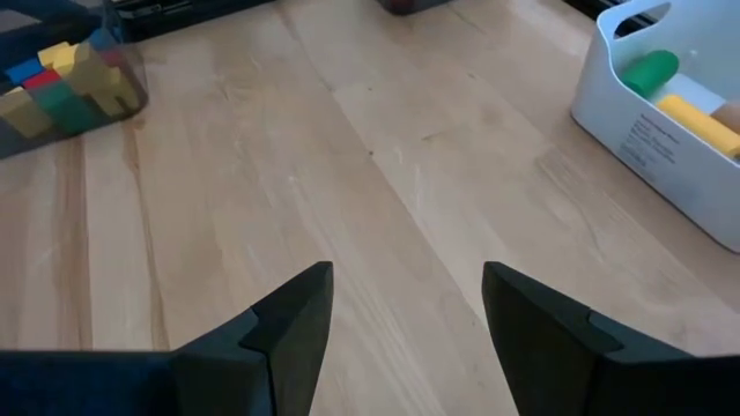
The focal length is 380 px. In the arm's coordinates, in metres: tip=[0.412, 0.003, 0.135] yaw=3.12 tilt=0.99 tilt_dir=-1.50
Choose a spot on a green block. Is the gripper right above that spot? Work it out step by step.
Green block: at (75, 117)
Where the gripper would land: (422, 377)
Offset right in the image ~ -0.309 m
Offset up in the image ~ 0.231 m
Image right, in the arm's axes = (cos(yaw), sin(yaw)) = (cos(3.12), sin(3.12)) = (-1.000, 0.022)
Image up, in the arm's axes = (-sin(yaw), cos(yaw)) = (-0.022, -1.000)
Move = offset right * image right + offset up * image up = -0.309 * (-1.000, 0.022) + 0.231 * (-0.022, -1.000) = (0.304, -0.238) m
Target = tip + move = (0.412, 0.003) + (0.304, -0.238) = (0.716, -0.235) m
Distance to move = sqrt(0.304**2 + (-0.238)**2) = 0.386 m
Lined up (within 0.02 m)? 0.386 >= 0.02, so no
